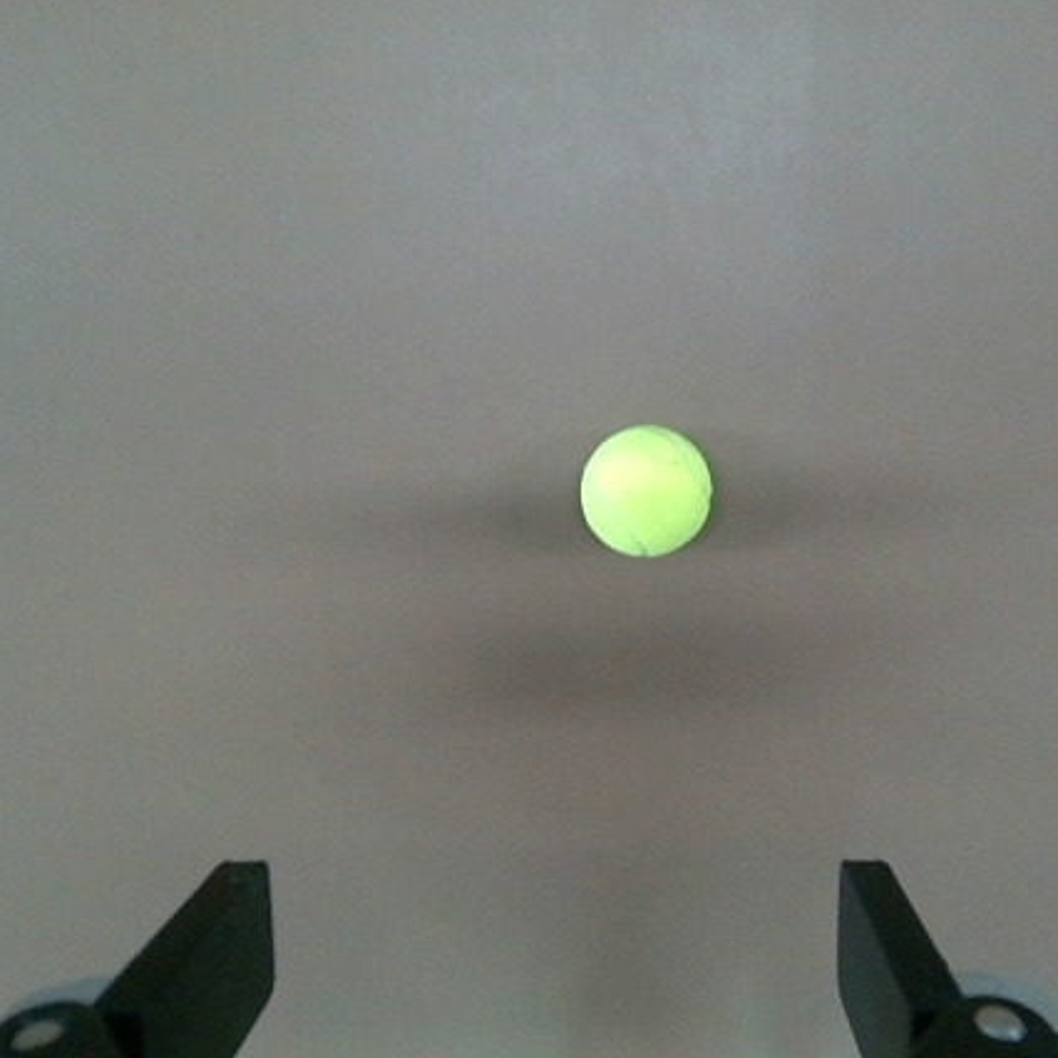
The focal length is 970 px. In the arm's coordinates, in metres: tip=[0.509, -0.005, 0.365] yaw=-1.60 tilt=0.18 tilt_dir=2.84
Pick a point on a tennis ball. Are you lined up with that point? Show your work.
Tennis ball: pixel (646, 478)
Going straight down, the gripper lands at: (629, 469)
Error right in the image: about 0.008 m
Error up in the image: about -0.004 m
Image right, in the arm's axes = (cos(yaw), sin(yaw)) = (cos(-1.60), sin(-1.60)) = (-0.029, -1.000)
Image up, in the arm's axes = (-sin(yaw), cos(yaw)) = (1.000, -0.029)
Move = error right * image right + error up * image up = 0.008 * (-0.029, -1.000) + (-0.004) * (1.000, -0.029) = (-0.004, -0.008) m
Goal = tip + move = (0.509, -0.005) + (-0.004, -0.008) = (0.505, -0.013) m
Length of the move = sqrt((-0.004)^2 + (-0.008)^2) = 0.009 m
Lined up (within 0.02 m)? 0.009 < 0.02, so yes
